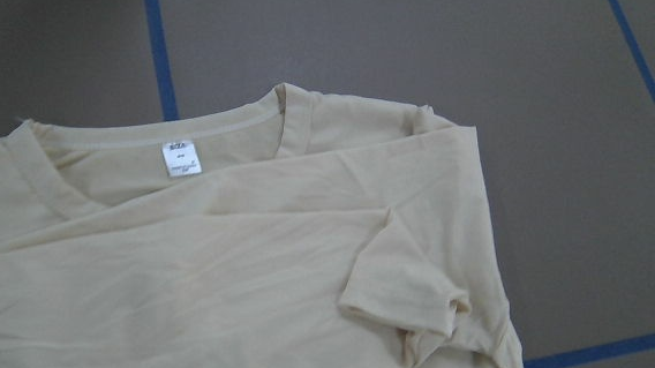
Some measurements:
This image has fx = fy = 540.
Question: Hey, how wide's the small white neck label seen at [182, 160]? Tell me briefly.
Answer: My estimate is 0.8 in.

Question: Give the depth of the small white neck label seen at [182, 160] relative to the camera. Tell me briefly.
Answer: About 13.8 in.

